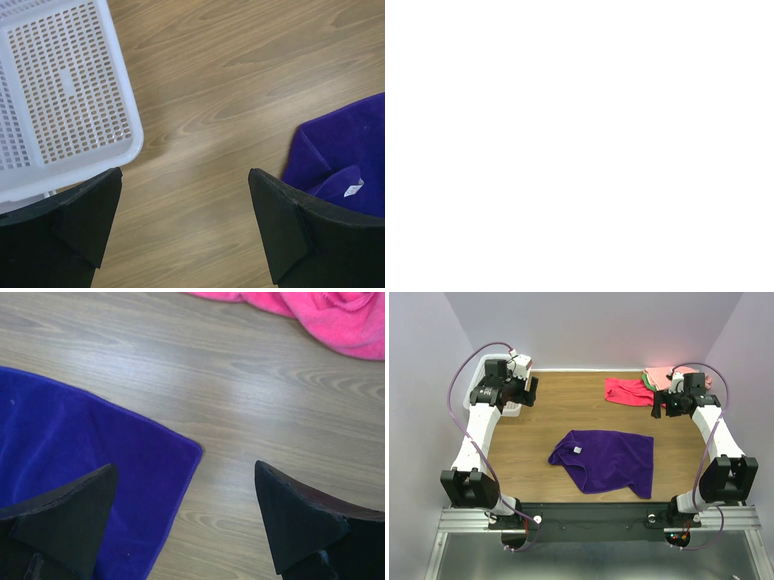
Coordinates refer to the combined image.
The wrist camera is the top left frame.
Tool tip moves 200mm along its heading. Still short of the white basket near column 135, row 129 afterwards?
no
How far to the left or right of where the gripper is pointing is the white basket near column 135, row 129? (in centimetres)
6.9cm to the left
